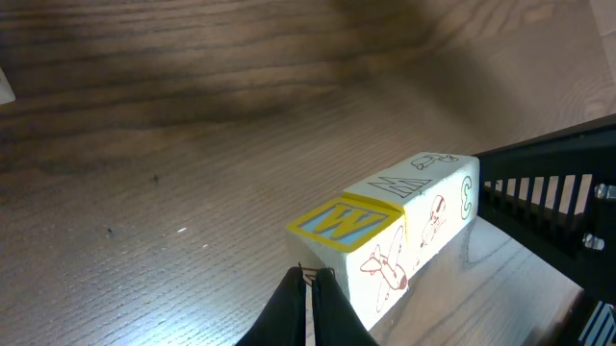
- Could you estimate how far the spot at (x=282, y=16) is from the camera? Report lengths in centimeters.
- 24.7 centimeters
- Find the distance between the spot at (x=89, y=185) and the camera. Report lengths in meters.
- 0.173 meters
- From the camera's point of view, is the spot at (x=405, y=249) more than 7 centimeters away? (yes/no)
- yes
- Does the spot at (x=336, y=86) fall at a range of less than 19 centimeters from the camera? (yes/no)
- no
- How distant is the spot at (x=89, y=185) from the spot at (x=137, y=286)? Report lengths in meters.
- 0.063 meters
